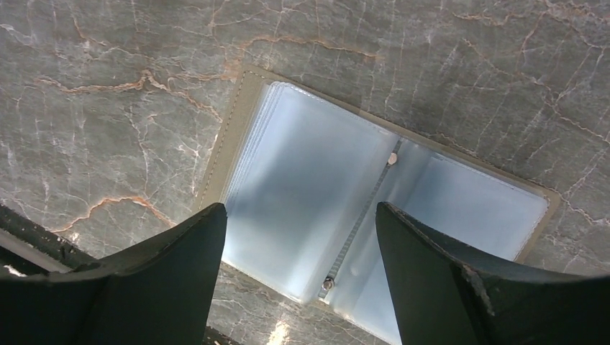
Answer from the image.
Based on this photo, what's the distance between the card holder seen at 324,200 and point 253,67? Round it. 7 cm.
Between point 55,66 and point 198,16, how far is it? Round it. 8 cm.
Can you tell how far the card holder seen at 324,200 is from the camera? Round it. 16 cm.
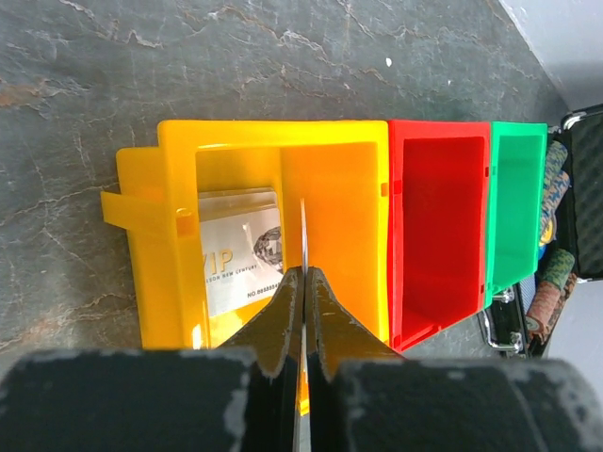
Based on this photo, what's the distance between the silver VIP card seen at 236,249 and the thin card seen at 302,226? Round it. 4 cm.
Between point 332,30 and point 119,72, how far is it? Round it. 15 cm.
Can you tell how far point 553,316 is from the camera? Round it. 59 cm.
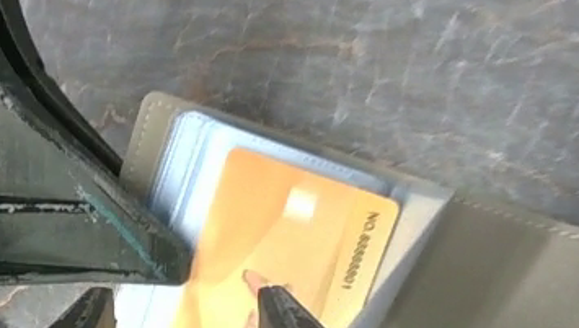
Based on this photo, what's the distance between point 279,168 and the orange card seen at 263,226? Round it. 2 cm.
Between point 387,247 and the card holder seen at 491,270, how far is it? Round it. 3 cm.
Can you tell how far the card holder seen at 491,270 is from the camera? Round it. 20 cm.
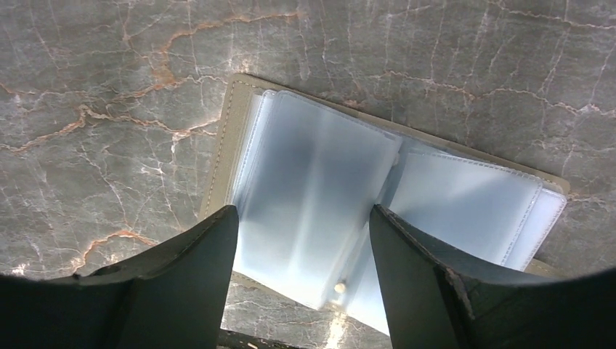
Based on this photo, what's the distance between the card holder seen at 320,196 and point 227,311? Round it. 9 cm.
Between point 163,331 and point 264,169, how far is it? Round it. 9 cm.
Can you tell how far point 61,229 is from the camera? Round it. 17 cm.
